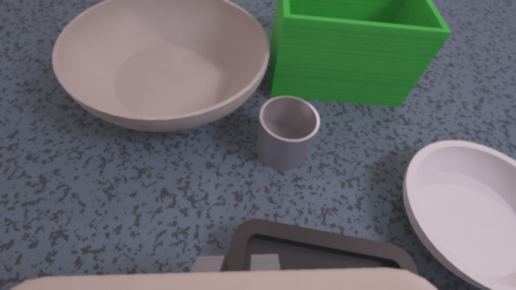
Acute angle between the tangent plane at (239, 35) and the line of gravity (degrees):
36
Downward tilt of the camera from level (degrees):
54
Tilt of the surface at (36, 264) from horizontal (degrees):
0
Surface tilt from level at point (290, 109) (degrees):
89
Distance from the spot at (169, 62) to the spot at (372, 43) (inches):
6
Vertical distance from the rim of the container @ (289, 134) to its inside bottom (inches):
1
